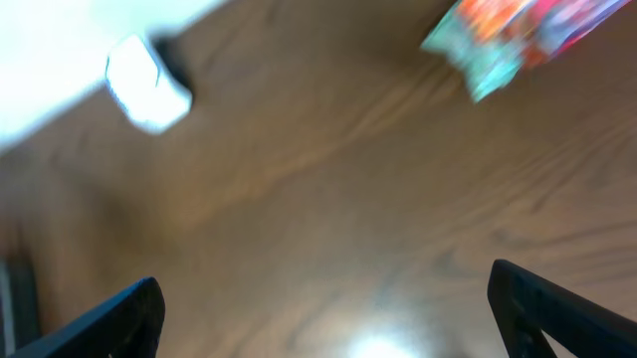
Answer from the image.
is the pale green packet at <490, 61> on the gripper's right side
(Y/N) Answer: Y
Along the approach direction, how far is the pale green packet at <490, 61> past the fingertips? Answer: Approx. 34.8 centimetres
